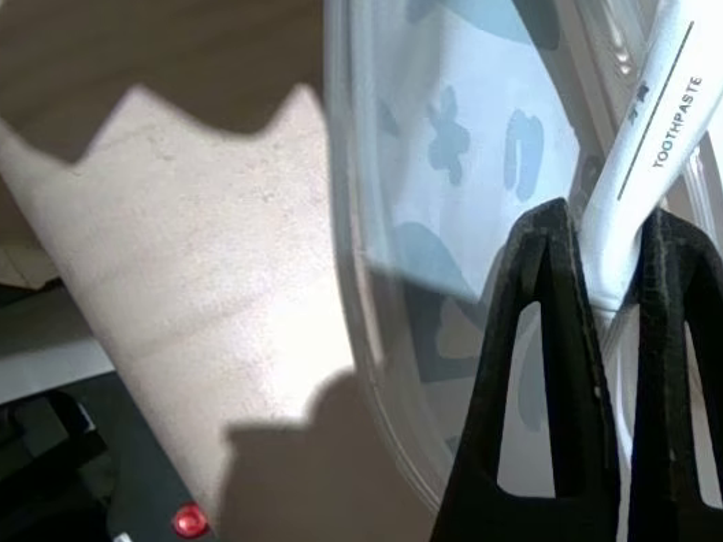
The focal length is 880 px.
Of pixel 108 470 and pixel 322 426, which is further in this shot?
pixel 108 470

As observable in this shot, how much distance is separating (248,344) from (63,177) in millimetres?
67

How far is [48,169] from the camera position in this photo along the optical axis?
25.2 centimetres

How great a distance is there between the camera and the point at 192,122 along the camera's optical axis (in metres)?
0.25

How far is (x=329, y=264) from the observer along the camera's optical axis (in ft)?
0.78

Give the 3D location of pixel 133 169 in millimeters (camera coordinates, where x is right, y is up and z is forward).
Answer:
(-58, 27, 246)

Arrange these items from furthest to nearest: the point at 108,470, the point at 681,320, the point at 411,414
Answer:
1. the point at 108,470
2. the point at 411,414
3. the point at 681,320

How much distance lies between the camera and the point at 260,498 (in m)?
0.23

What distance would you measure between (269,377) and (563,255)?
0.464 ft

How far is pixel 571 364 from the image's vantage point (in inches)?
3.71

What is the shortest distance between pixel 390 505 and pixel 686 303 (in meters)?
0.14

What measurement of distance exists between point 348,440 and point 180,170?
0.08 meters

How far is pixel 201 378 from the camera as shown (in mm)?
238

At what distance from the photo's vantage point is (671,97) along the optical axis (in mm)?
98

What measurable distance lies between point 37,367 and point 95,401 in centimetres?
5.0

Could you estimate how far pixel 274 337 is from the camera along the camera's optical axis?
235 millimetres

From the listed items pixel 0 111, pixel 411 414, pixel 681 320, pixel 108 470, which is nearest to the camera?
pixel 681 320

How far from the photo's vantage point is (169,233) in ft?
0.79

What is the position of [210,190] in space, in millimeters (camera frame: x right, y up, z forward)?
(-38, 21, 243)

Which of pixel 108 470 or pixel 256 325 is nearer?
pixel 256 325

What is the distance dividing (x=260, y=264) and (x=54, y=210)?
0.190 ft

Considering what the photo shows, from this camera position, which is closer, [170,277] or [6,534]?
[170,277]

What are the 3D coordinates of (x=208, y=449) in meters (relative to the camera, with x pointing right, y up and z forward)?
(-0.038, -0.046, 0.238)
